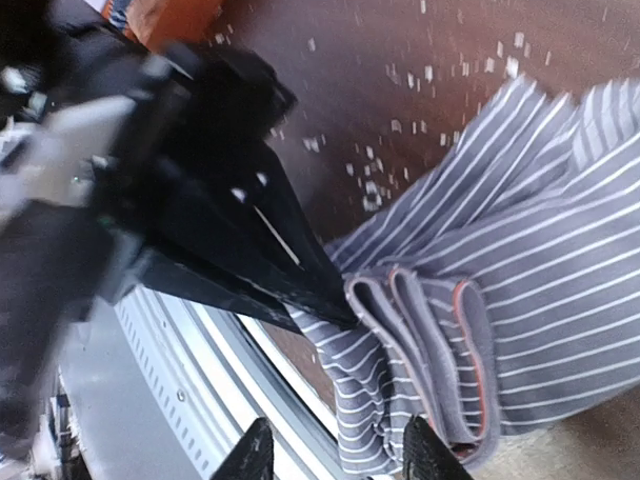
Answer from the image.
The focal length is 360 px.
<question>What three-part shift, in the hand's frame, reaches the cloth located at (503, 290)?</question>
<answer>Right 6.4cm, then up 2.0cm, then forward 4.6cm.</answer>
